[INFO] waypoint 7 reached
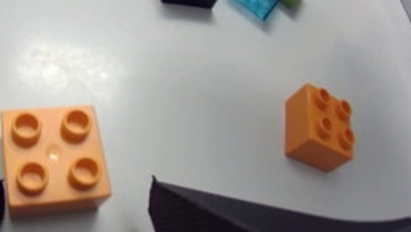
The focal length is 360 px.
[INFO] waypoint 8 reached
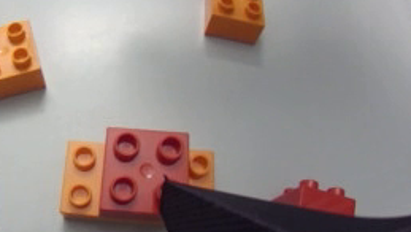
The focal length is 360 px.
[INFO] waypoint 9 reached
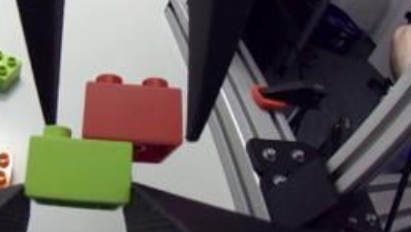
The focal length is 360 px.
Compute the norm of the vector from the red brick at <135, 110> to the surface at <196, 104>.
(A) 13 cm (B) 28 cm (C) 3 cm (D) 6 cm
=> (C)
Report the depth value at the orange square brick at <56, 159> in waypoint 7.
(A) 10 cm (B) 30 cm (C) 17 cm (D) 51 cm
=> (A)
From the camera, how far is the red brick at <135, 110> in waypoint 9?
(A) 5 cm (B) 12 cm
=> (B)
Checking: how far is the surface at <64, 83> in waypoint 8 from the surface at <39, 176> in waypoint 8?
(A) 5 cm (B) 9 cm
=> (A)
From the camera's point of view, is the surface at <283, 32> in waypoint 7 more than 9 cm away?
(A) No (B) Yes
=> (B)
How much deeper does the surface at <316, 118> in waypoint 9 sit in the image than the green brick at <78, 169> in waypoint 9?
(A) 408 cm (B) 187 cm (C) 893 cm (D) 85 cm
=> (B)
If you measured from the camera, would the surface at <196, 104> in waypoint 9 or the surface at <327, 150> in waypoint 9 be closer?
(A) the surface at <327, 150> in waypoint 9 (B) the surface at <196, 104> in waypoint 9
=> (B)
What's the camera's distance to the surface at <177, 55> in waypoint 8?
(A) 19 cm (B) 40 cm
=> (A)
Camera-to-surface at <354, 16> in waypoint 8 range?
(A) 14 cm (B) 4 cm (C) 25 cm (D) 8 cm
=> (C)
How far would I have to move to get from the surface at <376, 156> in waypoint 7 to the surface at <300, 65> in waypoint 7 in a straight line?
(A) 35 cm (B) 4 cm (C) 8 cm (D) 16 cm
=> (C)
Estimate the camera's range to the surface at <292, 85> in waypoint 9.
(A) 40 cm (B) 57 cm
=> (A)
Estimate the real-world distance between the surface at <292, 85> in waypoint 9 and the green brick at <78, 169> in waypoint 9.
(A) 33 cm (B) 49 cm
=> (A)
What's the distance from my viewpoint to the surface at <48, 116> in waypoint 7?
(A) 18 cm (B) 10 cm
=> (B)
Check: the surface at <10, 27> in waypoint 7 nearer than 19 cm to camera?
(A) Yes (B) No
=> (A)
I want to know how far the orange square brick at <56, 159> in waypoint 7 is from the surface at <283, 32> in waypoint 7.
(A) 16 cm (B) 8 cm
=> (A)
